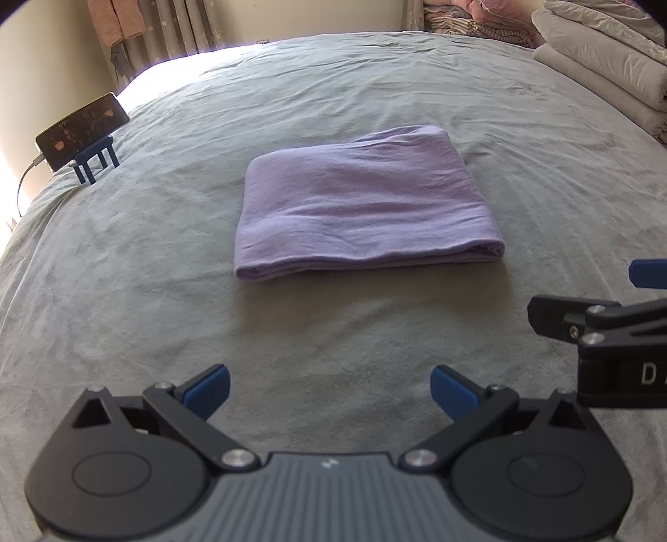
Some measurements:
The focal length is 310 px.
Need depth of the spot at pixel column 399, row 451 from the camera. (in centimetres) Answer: 14.0 centimetres.
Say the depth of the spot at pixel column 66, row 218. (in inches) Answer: 11.6 inches.
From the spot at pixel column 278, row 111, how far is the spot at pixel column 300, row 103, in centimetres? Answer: 4.0 centimetres.
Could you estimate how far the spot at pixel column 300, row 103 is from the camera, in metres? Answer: 0.400 metres.
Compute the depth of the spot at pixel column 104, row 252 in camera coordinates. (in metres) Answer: 0.246 metres.
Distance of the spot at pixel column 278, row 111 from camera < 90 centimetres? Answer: Yes.
